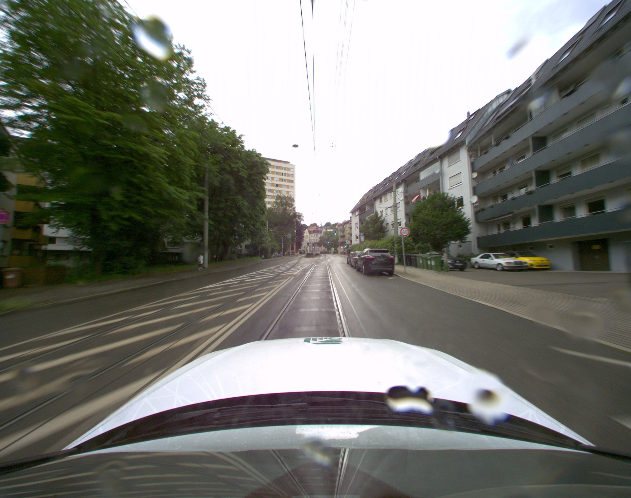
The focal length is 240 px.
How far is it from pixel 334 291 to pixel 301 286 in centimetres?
218

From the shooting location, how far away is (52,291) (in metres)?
10.1

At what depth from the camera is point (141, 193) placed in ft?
40.9

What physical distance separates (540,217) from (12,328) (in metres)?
27.4

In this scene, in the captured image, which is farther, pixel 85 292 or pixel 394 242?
pixel 394 242

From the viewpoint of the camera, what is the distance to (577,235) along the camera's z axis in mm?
16563

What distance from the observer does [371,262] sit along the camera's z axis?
1440 centimetres

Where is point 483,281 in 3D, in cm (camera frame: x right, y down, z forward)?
(711, 148, 1026)

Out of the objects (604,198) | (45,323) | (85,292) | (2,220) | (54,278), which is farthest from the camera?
(604,198)

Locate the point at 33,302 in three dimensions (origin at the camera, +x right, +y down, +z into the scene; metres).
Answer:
(-9.68, 1.84, 7.98)

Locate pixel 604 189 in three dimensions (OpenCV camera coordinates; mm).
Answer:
(18062, -3655, 14983)

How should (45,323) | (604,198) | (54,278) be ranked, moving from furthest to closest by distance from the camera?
(604,198), (54,278), (45,323)

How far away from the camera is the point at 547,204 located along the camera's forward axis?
18.2 metres

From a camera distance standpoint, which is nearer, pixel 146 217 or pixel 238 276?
pixel 146 217

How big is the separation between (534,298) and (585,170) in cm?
1666

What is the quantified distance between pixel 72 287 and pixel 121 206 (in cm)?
435

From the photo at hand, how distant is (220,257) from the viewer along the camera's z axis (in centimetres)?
4372

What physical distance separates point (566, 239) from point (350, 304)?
67.0 ft

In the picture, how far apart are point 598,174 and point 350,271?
1599cm

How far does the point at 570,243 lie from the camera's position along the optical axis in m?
17.2

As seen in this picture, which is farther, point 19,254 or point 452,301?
point 19,254

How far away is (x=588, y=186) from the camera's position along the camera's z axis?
14.7 m

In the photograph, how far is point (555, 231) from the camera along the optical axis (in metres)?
16.8
